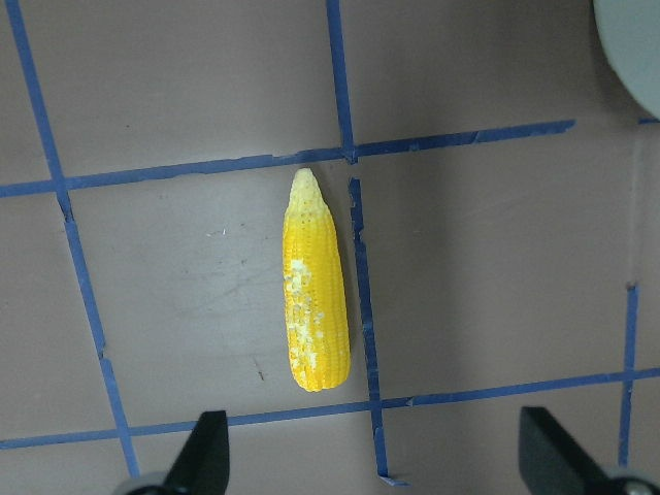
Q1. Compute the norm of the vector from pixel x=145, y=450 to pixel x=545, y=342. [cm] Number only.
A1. 39.7

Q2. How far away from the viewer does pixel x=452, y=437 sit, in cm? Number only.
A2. 47.1

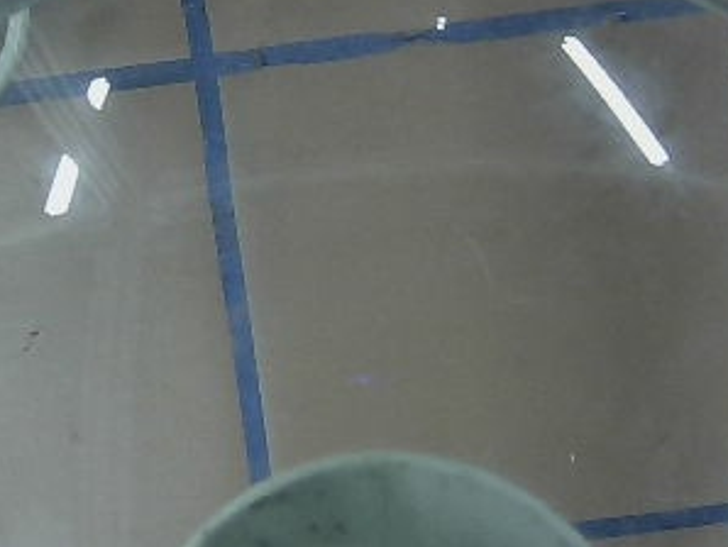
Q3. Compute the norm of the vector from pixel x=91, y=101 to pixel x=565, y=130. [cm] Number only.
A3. 20.7

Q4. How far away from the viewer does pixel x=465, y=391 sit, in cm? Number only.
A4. 52.6

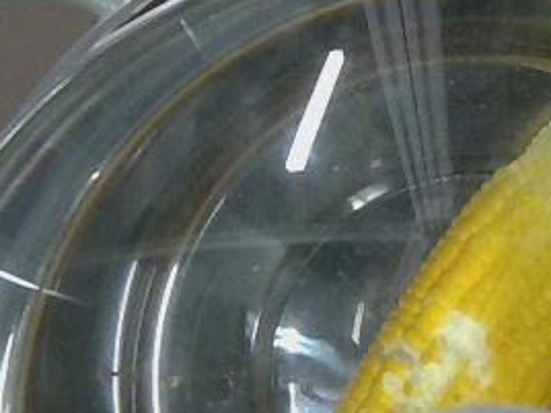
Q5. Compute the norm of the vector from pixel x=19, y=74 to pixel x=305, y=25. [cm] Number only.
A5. 15.9

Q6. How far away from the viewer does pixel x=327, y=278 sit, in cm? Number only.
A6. 28.0

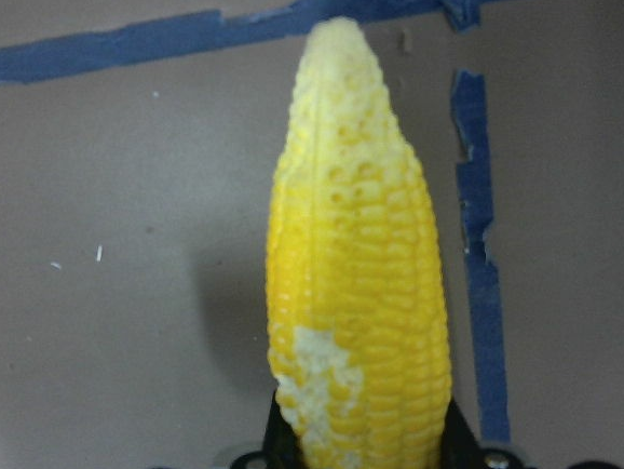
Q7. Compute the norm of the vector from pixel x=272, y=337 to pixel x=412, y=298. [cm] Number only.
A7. 3.6

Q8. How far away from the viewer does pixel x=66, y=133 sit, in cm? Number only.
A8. 15.2

